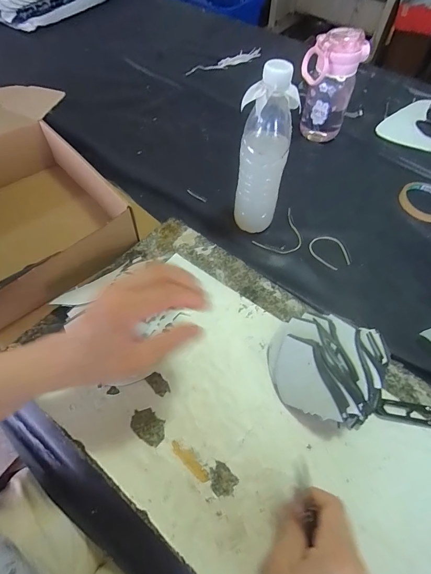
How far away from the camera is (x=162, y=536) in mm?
299

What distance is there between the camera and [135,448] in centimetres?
33.7

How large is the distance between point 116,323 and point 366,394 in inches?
10.34

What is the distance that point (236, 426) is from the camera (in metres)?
0.351

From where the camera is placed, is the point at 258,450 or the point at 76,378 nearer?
the point at 76,378

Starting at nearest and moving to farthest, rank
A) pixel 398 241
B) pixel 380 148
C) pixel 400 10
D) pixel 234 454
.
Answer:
pixel 234 454
pixel 398 241
pixel 380 148
pixel 400 10

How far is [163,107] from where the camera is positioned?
74.1 centimetres

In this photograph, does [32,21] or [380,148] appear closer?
[380,148]

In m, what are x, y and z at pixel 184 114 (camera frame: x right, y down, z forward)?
(-0.068, -0.384, 0.724)

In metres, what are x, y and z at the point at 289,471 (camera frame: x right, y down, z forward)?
(0.075, 0.188, 0.331)

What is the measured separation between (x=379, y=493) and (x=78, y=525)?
0.357 meters

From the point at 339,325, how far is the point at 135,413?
0.247 metres

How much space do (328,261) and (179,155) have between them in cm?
36.3

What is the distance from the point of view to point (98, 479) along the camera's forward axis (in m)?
0.421

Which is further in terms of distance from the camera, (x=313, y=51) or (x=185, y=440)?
(x=313, y=51)

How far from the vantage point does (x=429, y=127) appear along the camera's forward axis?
71.0cm

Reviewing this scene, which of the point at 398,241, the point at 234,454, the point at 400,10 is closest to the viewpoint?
the point at 234,454

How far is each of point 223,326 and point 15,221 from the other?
1.210ft

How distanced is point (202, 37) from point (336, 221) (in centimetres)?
69.7

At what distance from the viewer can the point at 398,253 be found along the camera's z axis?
1.693 ft

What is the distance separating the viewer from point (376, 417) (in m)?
0.362

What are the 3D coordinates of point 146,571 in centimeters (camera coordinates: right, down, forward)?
(-8.2, 33.5, 38.3)

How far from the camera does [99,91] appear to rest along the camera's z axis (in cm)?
76.3
